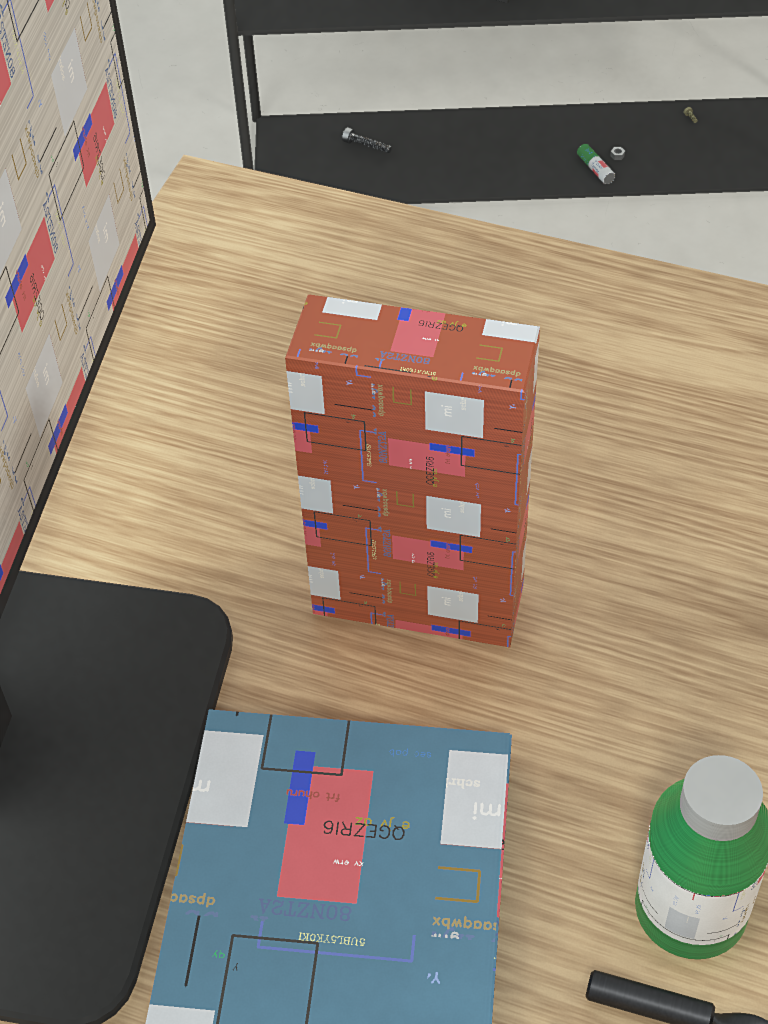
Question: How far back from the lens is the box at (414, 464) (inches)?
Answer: 27.8

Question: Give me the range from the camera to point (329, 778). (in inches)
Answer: 28.7

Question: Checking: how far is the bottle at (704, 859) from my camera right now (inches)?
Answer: 25.2

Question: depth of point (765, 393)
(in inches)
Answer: 35.2

